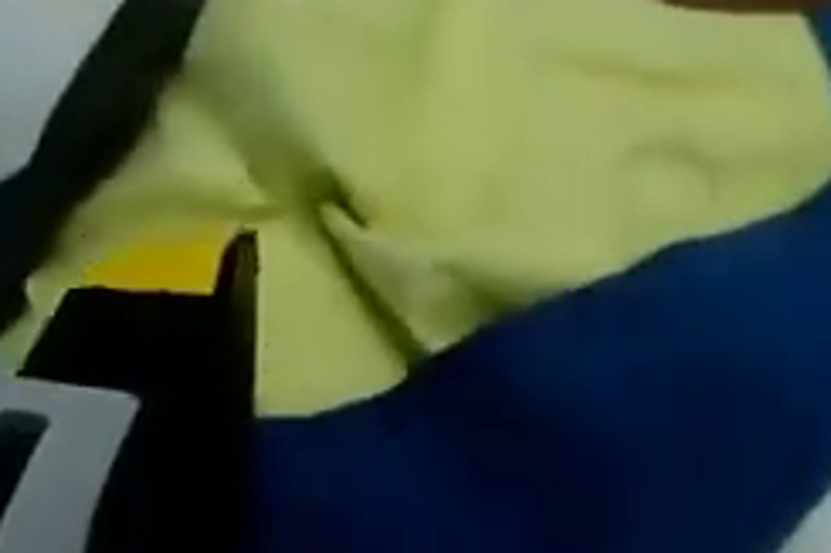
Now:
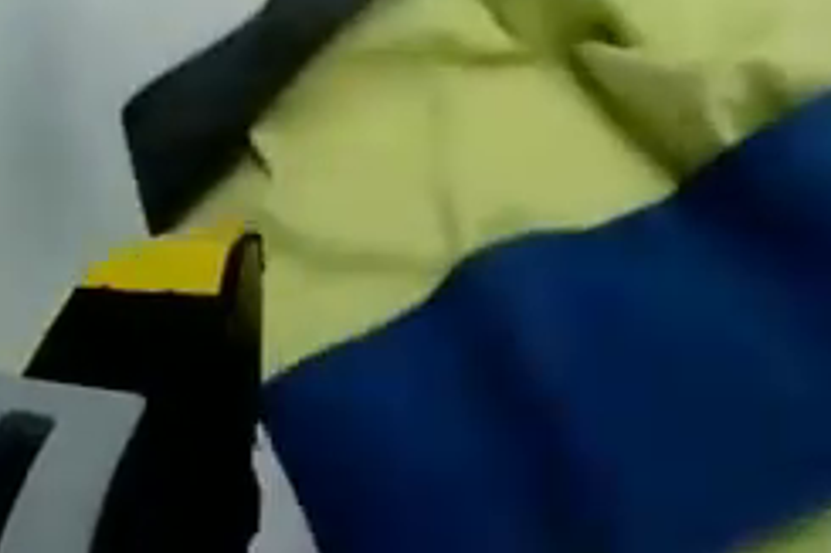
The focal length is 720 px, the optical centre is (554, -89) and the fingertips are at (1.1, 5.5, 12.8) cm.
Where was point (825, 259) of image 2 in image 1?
[574, 467]
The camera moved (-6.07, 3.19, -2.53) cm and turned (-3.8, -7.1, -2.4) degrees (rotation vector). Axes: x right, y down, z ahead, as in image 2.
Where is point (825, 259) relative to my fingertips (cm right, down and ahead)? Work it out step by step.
In image 1: (574, 467)
Lens distortion: too large to triangulate
Depth ≈ 15.4 cm
Right of the camera ≈ 6.7 cm
Down from the camera ≈ 8.6 cm
From the fingertips = (right, down, depth) - fingertips = (6.7, 8.6, 15.4) - (1.1, 5.5, 12.8) = (5.6, 3.1, 2.6) cm
Between the fingers? no
